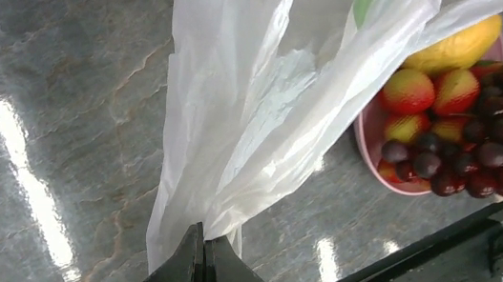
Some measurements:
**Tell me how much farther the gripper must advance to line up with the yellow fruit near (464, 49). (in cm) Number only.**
19.4

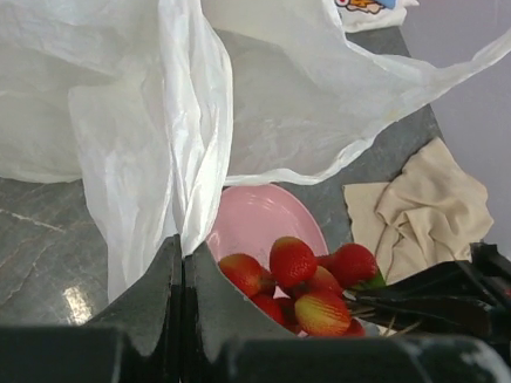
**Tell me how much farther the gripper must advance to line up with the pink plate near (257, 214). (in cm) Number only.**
23.6

